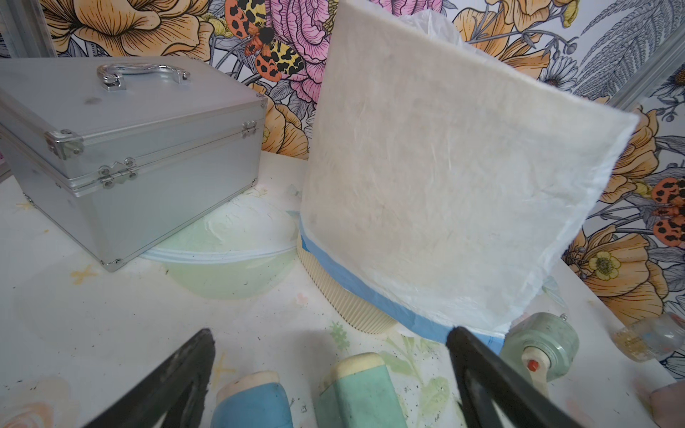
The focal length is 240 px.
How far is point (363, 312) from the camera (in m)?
0.296
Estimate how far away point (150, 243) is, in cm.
31.1
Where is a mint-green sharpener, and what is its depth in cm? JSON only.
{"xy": [358, 402], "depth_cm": 19.5}
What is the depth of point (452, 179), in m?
0.164
